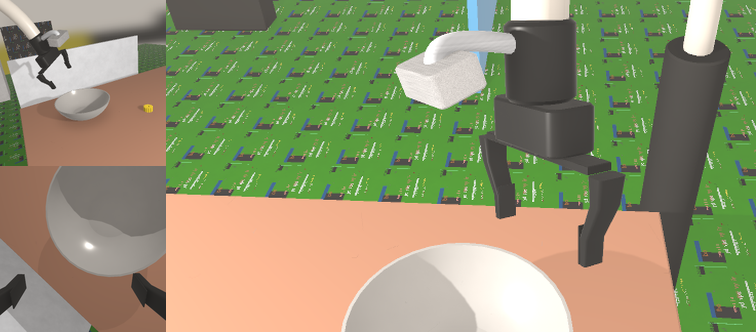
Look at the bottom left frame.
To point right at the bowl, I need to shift 0.06 m right and 0.05 m up.
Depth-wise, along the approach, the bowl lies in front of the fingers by 0.12 m.
